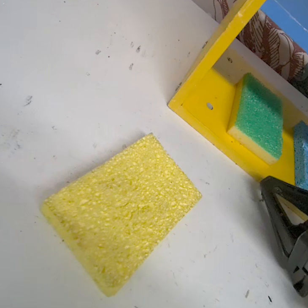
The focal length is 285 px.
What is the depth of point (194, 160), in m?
0.309
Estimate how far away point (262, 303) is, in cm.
26.4
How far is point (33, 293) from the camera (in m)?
0.177
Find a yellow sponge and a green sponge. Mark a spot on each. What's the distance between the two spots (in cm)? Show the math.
Yellow sponge: pixel (121, 213), depth ≈ 21.7 cm
Green sponge: pixel (258, 119), depth ≈ 35.6 cm
Offset across the image ≈ 17.8 cm
Depth offset = 35.6 - 21.7 = 13.9 cm
Total distance = sqrt(offset across the image^2 + depth offset^2) = sqrt(17.8^2 + 13.9^2) = 22.6 cm
